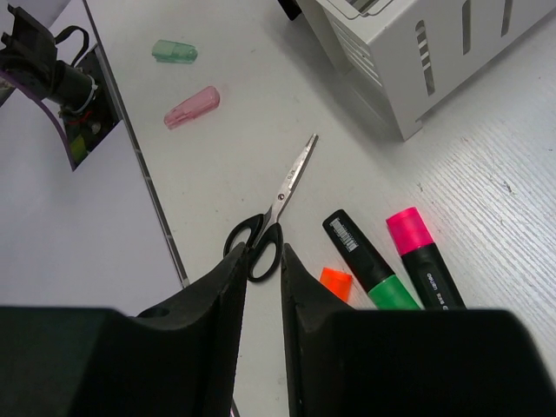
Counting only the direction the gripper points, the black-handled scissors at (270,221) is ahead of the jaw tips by 128 millimeters.
